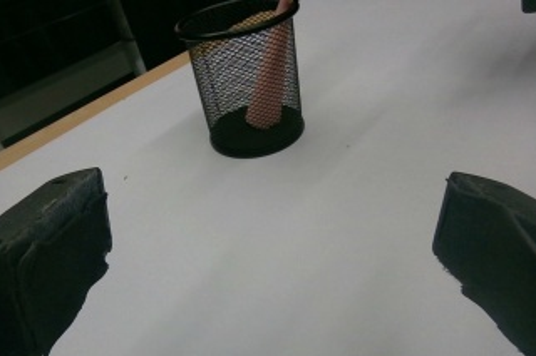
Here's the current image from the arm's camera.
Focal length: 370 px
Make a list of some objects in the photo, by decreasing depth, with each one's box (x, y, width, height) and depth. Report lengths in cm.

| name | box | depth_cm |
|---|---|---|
| pink cone-shaped object | [246, 0, 47, 129] | 27.4 |
| black mesh pen holder | [176, 0, 129, 157] | 24.5 |

